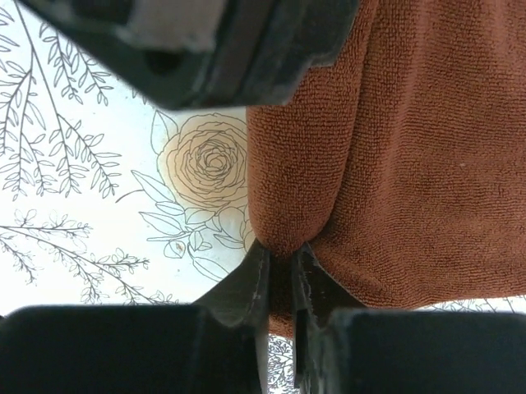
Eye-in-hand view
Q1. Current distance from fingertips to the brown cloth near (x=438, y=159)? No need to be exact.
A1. 7 centimetres

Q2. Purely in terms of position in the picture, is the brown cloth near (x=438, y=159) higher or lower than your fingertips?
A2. higher

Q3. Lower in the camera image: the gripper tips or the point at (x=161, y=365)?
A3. the point at (x=161, y=365)

